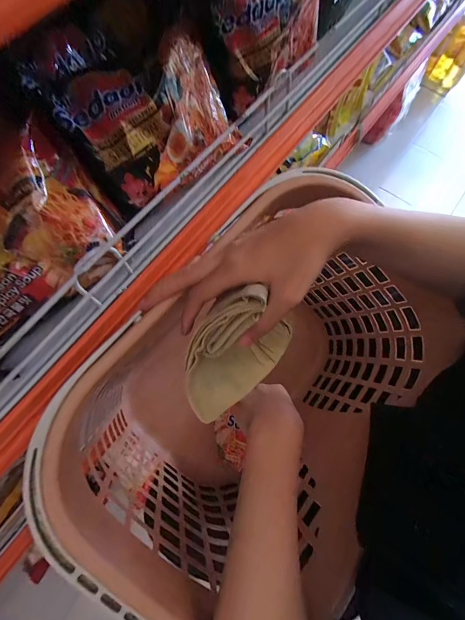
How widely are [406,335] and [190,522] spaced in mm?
346

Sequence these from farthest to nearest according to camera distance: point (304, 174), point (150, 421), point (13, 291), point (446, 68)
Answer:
point (446, 68) > point (150, 421) > point (304, 174) > point (13, 291)

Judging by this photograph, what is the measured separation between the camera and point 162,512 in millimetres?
298

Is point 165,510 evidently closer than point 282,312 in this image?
No

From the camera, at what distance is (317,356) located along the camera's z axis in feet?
1.743

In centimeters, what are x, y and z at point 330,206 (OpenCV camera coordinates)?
(7.7, -8.1, 22.0)

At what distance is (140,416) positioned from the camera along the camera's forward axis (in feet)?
1.403

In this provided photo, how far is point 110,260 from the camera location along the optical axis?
214 mm

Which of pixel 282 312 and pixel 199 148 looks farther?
pixel 199 148

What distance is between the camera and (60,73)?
19.0 cm

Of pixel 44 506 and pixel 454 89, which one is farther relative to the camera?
pixel 454 89

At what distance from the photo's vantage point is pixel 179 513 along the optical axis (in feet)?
1.049

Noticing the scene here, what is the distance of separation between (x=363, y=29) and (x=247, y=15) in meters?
0.211

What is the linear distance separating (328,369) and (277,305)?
33.0 cm

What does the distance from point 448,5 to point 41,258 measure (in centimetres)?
117.7

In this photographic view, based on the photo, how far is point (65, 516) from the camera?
0.613 feet

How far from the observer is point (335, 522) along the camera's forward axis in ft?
0.941

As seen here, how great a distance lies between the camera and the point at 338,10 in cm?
30.8

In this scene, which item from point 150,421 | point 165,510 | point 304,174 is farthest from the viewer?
point 150,421

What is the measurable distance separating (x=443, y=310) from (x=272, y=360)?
0.201 meters

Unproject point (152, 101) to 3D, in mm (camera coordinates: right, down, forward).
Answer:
(-57, -147, 198)

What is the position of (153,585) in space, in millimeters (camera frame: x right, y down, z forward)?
(-59, 205, 208)

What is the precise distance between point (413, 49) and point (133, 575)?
1.144 metres
